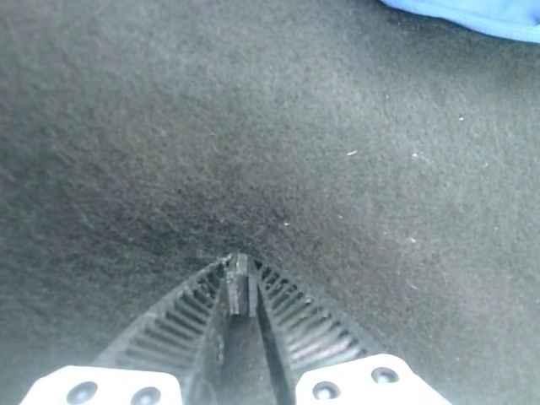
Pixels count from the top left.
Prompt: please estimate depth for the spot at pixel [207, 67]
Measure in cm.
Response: 12.4cm.

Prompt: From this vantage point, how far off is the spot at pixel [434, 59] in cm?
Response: 13.7cm.

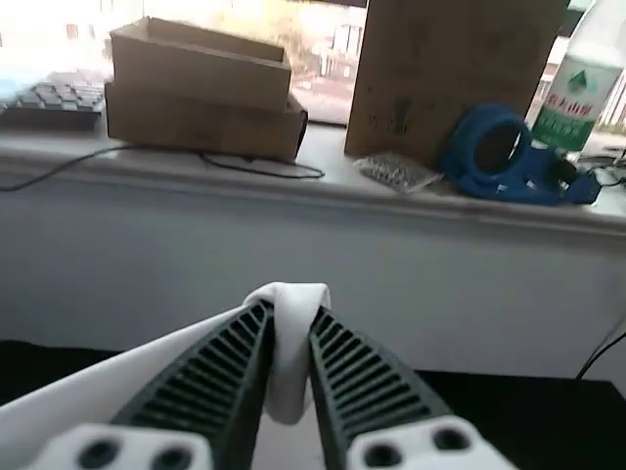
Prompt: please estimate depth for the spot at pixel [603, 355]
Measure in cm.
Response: 57.2cm.

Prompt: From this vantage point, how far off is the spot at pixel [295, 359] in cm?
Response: 12.3cm.

